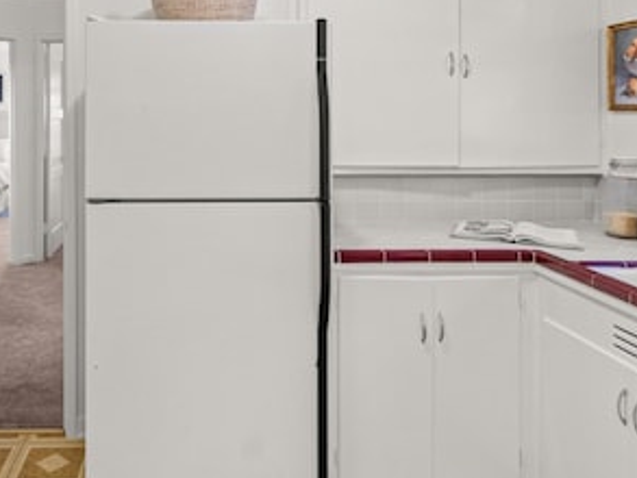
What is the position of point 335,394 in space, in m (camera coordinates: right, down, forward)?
(0.05, 0.51, 2.72)

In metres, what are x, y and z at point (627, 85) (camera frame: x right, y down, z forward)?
(1.14, -0.58, 3.21)

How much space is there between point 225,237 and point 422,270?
71 centimetres

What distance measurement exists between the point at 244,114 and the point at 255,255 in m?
0.42

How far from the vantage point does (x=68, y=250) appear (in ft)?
10.4

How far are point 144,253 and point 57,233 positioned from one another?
553 cm

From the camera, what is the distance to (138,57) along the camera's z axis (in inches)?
90.8

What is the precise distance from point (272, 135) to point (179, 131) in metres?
0.28

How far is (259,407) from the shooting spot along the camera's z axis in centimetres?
248

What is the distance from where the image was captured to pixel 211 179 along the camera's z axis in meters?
2.38

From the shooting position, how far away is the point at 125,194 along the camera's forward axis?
2.34 meters

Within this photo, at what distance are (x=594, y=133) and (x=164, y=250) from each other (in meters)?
1.89

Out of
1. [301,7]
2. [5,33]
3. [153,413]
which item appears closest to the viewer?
[153,413]

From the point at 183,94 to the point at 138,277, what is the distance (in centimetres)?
56

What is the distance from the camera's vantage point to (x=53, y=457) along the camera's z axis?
3.17 meters

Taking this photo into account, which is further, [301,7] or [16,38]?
[16,38]

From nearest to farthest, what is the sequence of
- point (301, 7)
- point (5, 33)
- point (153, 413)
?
point (153, 413) → point (301, 7) → point (5, 33)

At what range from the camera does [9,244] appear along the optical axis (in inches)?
292

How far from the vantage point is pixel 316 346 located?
98.2 inches

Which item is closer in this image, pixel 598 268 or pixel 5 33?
pixel 598 268

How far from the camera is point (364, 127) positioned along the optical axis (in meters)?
3.21

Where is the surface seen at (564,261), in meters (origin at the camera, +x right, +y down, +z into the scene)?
(0.74, 0.07, 2.62)

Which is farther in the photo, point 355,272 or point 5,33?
point 5,33
